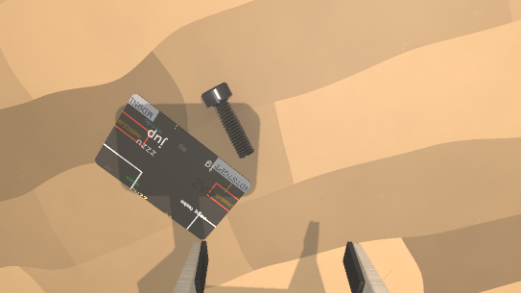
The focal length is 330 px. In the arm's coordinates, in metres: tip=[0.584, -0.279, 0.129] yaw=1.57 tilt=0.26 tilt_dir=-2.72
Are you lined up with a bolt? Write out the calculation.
Bolt: pixel (228, 118)
Where the gripper would land: (280, 201)
Error right in the image ≈ -0.029 m
Error up in the image ≈ 0.052 m
Image right, in the arm's axes = (cos(yaw), sin(yaw)) = (cos(1.57), sin(1.57)) = (0.001, 1.000)
Image up, in the arm's axes = (-sin(yaw), cos(yaw)) = (-1.000, 0.001)
Move = error right × image right + error up × image up = -0.029 × (0.001, 1.000) + 0.052 × (-1.000, 0.001) = (-0.052, -0.029) m
New position = tip + move = (0.584, -0.279) + (-0.052, -0.029) = (0.532, -0.308) m
Length of the move = √((-0.052)² + (-0.029)²) = 0.060 m
Lined up (within 0.02 m)? 0.060 ≥ 0.02, so no
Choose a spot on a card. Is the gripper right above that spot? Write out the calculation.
Card: pixel (171, 168)
Where the gripper would land: (280, 201)
Error right in the image ≈ -0.068 m
Error up in the image ≈ 0.019 m
Image right, in the arm's axes = (cos(yaw), sin(yaw)) = (cos(1.57), sin(1.57)) = (0.001, 1.000)
Image up, in the arm's axes = (-sin(yaw), cos(yaw)) = (-1.000, 0.001)
Move = error right × image right + error up × image up = -0.068 × (0.001, 1.000) + 0.019 × (-1.000, 0.001) = (-0.019, -0.068) m
New position = tip + move = (0.584, -0.279) + (-0.019, -0.068) = (0.565, -0.347) m
Length of the move = √((-0.019)² + (-0.068)²) = 0.071 m
Lined up (within 0.02 m)? 0.071 ≥ 0.02, so no
